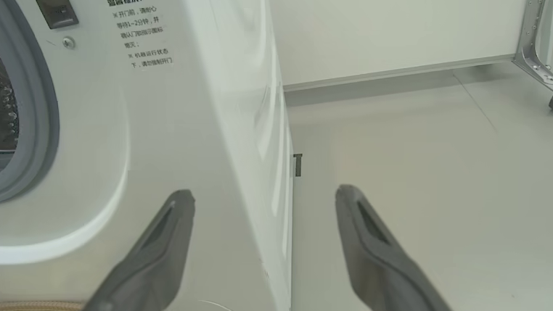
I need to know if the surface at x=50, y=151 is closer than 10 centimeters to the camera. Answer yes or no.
no
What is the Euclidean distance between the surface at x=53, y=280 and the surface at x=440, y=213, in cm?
57.9
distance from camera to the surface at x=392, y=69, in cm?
88.2
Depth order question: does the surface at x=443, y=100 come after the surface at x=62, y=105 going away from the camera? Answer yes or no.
yes
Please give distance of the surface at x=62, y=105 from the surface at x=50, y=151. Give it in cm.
5.6
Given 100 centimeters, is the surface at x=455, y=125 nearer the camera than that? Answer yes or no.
yes
